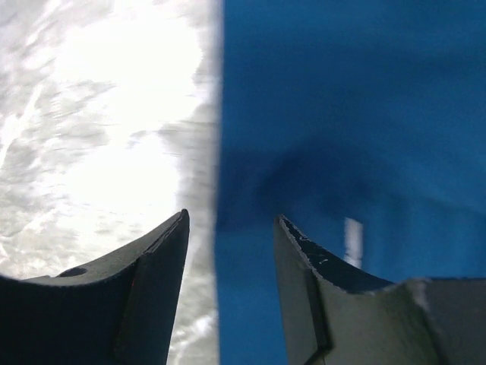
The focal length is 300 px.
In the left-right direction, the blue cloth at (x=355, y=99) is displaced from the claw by three inches to the right.
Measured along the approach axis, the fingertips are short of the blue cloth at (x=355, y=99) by two inches.
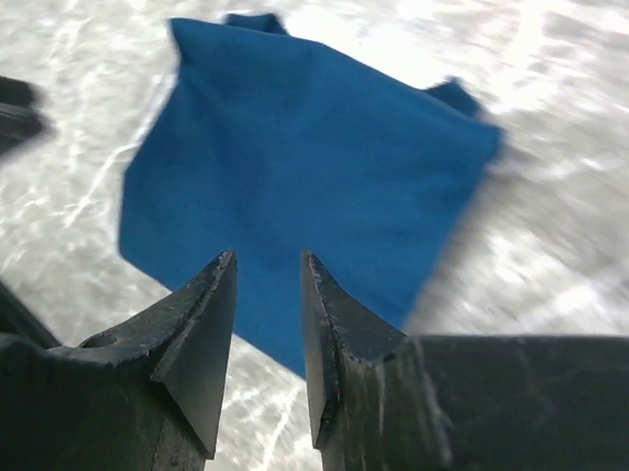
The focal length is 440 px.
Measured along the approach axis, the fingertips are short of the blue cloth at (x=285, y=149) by five inches.
